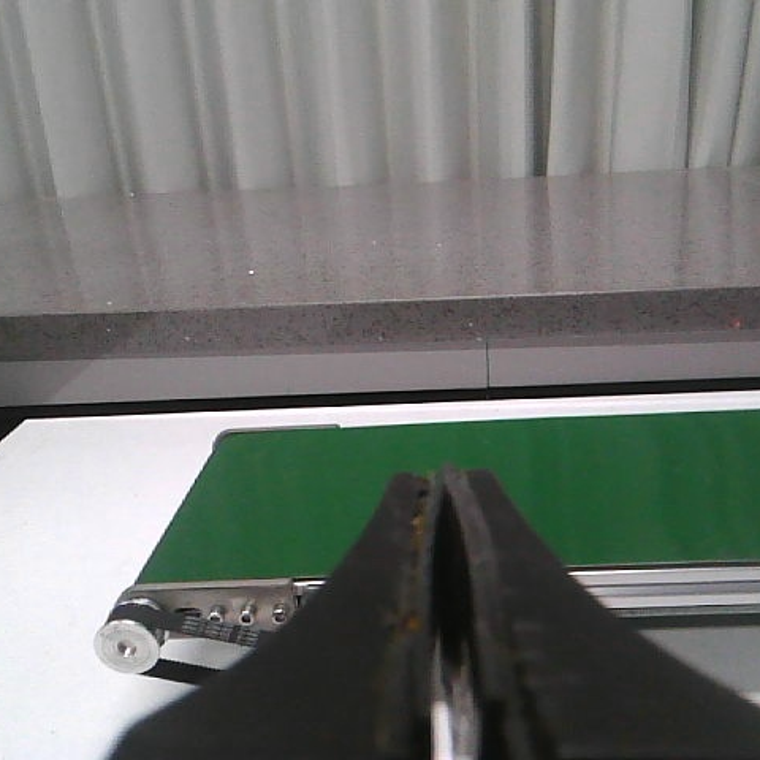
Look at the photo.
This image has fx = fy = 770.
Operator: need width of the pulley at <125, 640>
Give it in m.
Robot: 0.027 m.
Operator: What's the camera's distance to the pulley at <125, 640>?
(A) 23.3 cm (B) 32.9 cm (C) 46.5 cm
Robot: B
